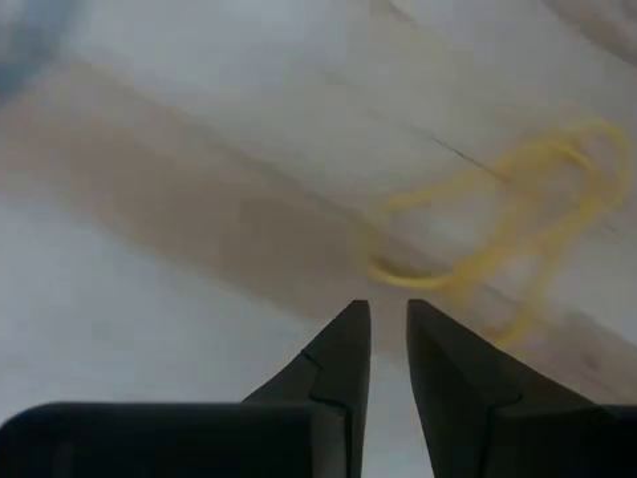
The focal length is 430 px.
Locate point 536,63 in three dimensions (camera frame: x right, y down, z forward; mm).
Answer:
(63, -51, 120)

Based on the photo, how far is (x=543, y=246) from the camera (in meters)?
0.136

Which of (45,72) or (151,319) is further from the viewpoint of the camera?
(151,319)

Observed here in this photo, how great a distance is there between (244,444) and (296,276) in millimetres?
95

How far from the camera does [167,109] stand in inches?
4.55

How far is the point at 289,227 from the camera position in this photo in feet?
0.417

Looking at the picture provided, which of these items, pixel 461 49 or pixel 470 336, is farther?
pixel 461 49

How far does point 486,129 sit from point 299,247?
65mm

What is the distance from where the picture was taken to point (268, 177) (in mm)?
123

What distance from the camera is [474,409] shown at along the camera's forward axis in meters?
0.063

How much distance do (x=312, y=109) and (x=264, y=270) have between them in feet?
0.158

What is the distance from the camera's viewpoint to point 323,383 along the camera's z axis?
6.4 cm

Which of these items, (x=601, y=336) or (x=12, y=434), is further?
(x=601, y=336)

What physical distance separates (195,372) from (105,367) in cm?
2.6

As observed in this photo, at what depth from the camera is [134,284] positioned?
128 millimetres

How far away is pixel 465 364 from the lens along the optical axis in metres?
0.070

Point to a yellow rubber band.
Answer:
(504, 218)

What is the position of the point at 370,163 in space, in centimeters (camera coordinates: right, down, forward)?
(1.5, -2.2, 12.4)
